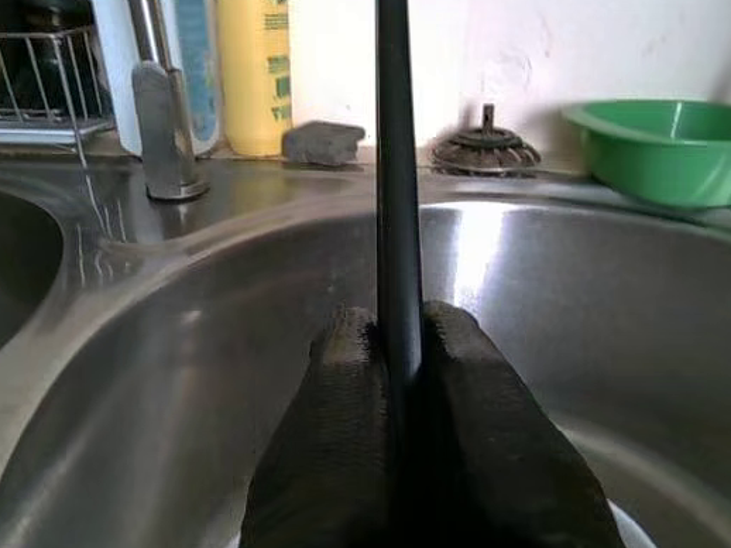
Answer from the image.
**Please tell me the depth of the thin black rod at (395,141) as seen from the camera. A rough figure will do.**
About 10 cm from the camera.

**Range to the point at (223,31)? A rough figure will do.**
The depth is 36 cm.

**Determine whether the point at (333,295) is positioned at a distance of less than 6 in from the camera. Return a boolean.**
false

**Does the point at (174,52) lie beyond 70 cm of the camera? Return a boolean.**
false

